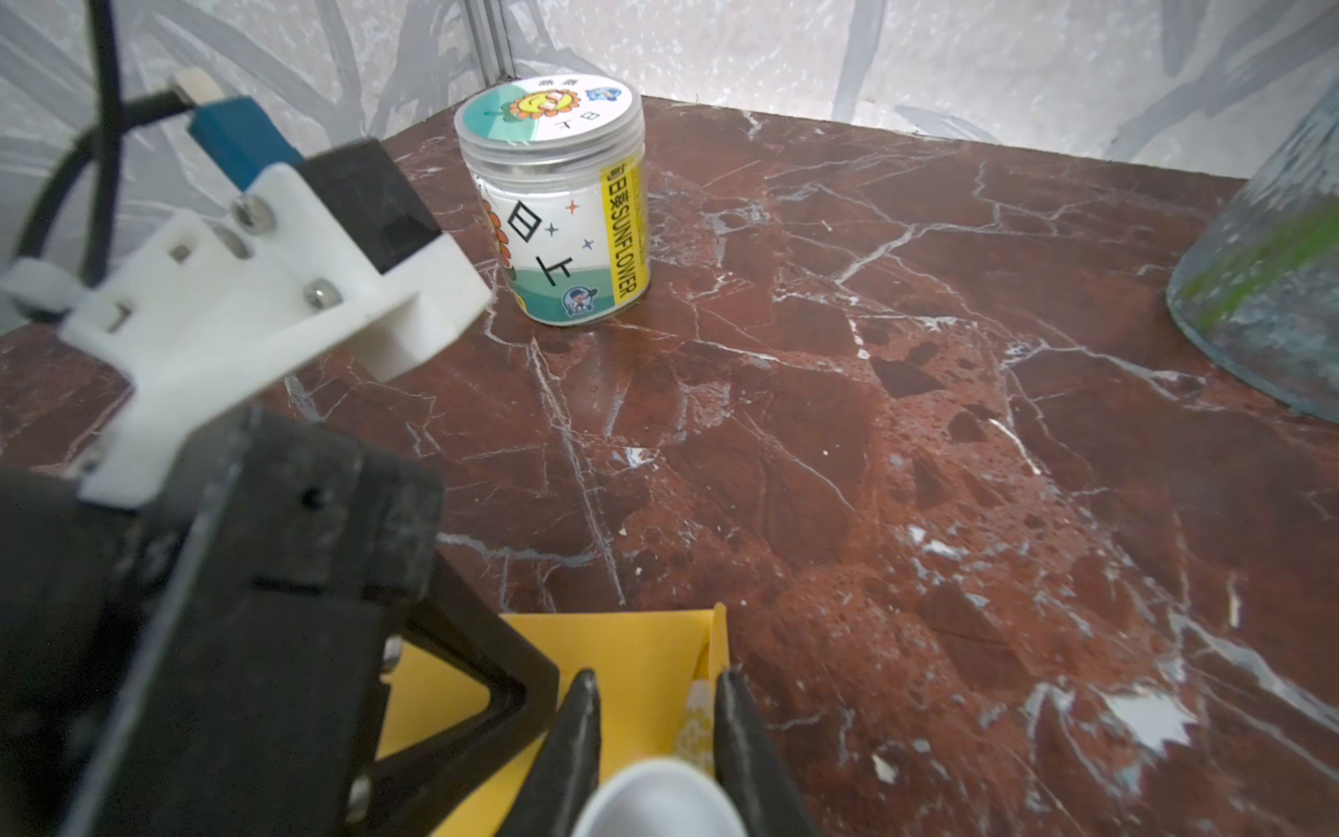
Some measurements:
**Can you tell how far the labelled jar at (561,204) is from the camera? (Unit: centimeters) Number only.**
20.3

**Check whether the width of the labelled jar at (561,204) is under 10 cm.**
yes

